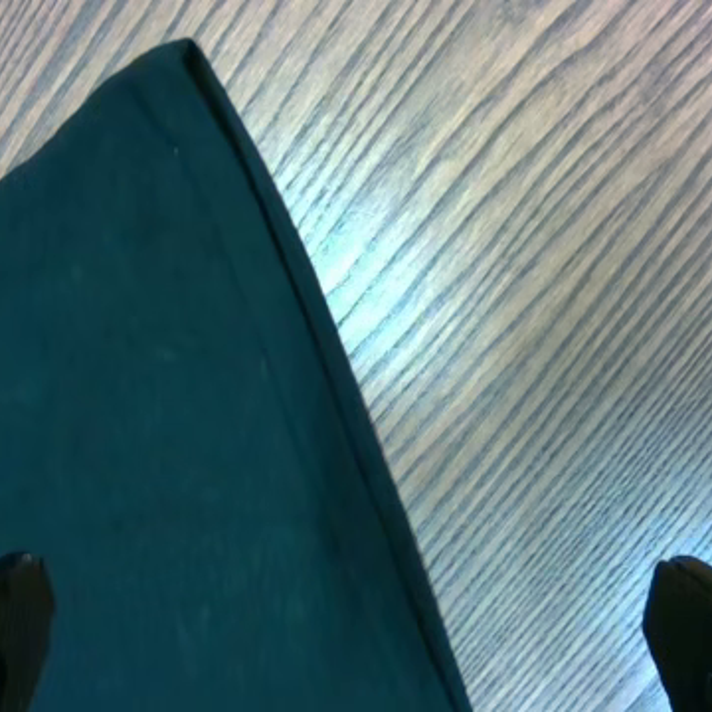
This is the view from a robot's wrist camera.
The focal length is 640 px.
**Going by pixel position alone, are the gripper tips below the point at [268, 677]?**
no

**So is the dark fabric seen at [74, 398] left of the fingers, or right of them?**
left

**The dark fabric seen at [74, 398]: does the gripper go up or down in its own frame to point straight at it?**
down

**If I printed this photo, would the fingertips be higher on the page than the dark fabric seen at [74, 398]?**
no

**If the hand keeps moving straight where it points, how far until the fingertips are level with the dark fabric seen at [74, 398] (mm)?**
around 125 mm

